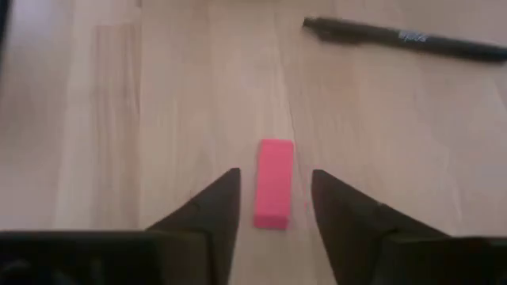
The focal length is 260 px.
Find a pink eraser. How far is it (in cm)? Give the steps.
Pixel: (274, 194)
Endpoints: (271, 229), (277, 139)
Size in pixels = √((277 - 271)² + (229 - 139)²) = 90 px
True size ≈ 5.1 cm
Depth = focal length × true size / size in pixels = 260 × 5.1 / 90 = 14.7 cm
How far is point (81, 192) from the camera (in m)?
0.145
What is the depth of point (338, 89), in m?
0.167
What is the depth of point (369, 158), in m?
0.154
